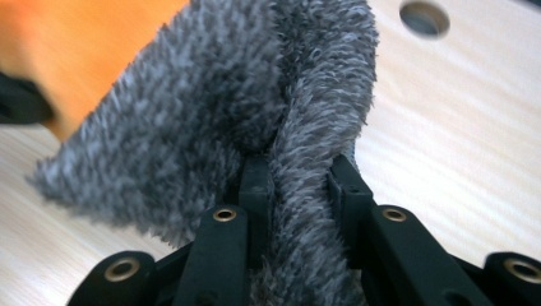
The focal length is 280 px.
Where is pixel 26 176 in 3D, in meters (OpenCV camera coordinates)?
(-0.163, 0.015, 0.184)

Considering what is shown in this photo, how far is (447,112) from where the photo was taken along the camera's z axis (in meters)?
0.229

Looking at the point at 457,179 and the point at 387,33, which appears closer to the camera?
the point at 457,179

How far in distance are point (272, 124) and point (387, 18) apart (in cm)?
23.1

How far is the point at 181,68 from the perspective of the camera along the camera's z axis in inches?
3.18

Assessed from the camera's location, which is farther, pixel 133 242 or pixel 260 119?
pixel 133 242

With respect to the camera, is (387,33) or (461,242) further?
(387,33)

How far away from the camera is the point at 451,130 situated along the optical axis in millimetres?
223

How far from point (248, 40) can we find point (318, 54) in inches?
0.99

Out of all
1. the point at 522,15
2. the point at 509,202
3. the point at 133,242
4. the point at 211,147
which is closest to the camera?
the point at 211,147

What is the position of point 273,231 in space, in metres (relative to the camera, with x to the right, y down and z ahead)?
(0.001, 0.023, 0.082)

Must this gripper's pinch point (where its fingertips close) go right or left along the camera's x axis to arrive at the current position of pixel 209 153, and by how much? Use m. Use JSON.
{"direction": "left", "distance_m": 0.029}

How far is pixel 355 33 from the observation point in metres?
0.095

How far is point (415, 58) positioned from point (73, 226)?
0.298 meters

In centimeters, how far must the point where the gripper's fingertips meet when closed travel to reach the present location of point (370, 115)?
13.7

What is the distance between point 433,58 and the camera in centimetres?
24.9

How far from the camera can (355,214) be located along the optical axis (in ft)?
0.248

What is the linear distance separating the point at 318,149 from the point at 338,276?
38 millimetres

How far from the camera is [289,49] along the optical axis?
9.5 centimetres

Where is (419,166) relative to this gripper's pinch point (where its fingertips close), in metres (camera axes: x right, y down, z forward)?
(0.105, 0.001, 0.097)

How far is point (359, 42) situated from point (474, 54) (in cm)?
23.1

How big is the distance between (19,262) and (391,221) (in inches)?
8.36

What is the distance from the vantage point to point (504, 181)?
21.0 cm

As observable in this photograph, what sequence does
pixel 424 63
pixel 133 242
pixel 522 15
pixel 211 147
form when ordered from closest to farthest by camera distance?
1. pixel 211 147
2. pixel 133 242
3. pixel 424 63
4. pixel 522 15

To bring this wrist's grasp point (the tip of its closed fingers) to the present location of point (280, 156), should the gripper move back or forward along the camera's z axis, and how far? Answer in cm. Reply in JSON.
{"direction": "back", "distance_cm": 2.0}

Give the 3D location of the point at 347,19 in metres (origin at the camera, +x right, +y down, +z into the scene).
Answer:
(0.027, -0.046, 0.095)

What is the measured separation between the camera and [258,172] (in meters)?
0.089
